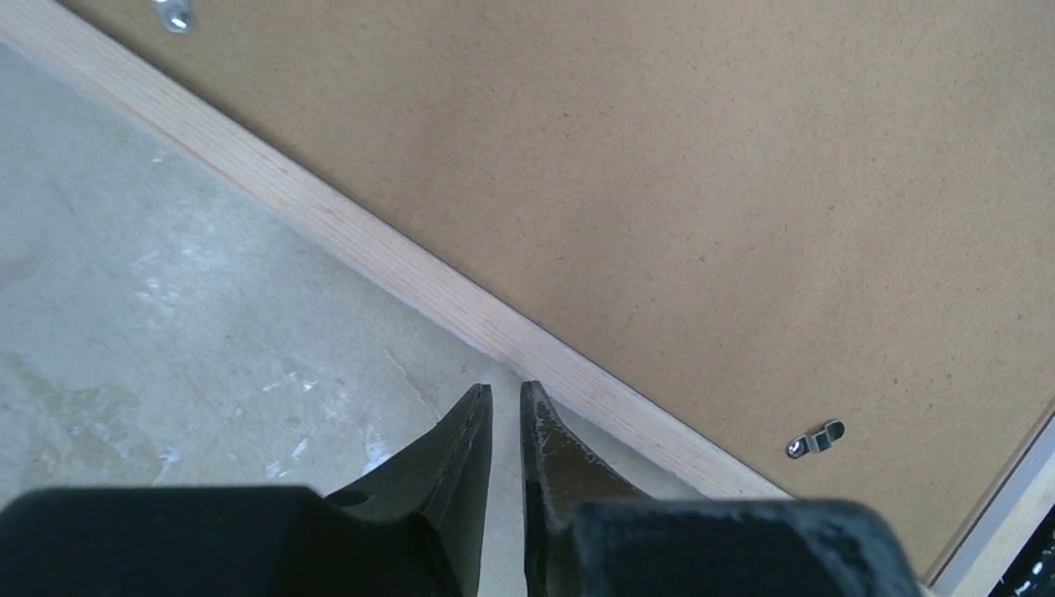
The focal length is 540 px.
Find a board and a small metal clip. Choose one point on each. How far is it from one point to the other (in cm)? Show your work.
Board: at (851, 192), depth: about 17.8 cm
Small metal clip: at (815, 442), depth: about 18.8 cm
Difference across the image: about 8.7 cm
Depth difference = 18.8 - 17.8 = 1.0 cm
Straight-line distance = sqrt(difference across the image^2 + depth difference^2) = sqrt(8.7^2 + 1.0^2) = 8.8 cm
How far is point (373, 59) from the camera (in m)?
0.147
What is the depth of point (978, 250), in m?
0.192
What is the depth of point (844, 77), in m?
0.171
